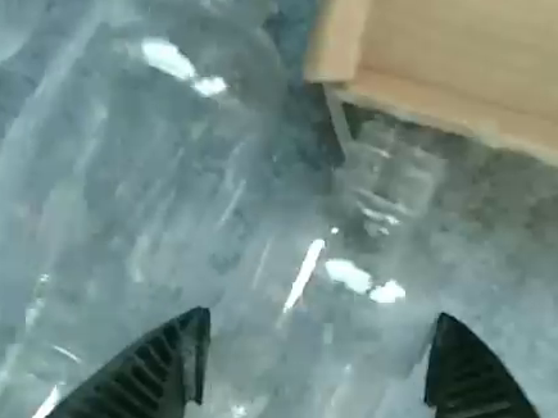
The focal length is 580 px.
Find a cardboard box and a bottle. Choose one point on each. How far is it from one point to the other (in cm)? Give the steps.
Cardboard box: pixel (506, 28), depth ≈ 11.5 cm
Bottle: pixel (130, 189), depth ≈ 13.2 cm
Offset across the image ≈ 8.4 cm
Depth offset = 13.2 - 11.5 = 1.7 cm
Total distance = √(offset across the image² + depth offset²) = √(8.4² + 1.7²) = 8.6 cm
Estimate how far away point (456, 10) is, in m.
0.11
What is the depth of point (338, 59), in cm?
8.0
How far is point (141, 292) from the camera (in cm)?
14.2
